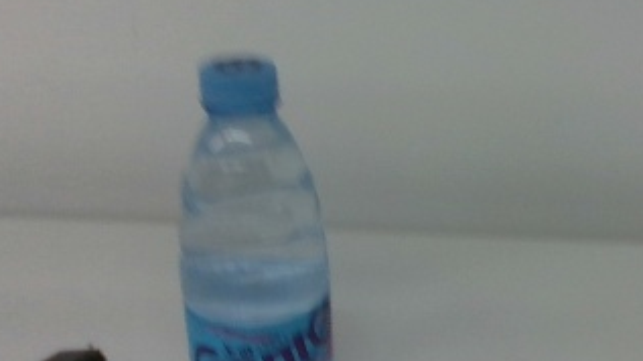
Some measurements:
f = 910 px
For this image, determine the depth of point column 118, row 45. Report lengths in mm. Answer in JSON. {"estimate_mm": 643}
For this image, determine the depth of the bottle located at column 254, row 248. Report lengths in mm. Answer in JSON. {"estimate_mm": 395}
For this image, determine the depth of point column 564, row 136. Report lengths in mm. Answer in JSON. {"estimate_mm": 630}
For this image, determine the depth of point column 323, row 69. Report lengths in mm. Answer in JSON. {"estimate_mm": 633}
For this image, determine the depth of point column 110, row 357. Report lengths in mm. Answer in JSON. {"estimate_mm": 486}
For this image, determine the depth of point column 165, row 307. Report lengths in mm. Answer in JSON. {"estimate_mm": 532}
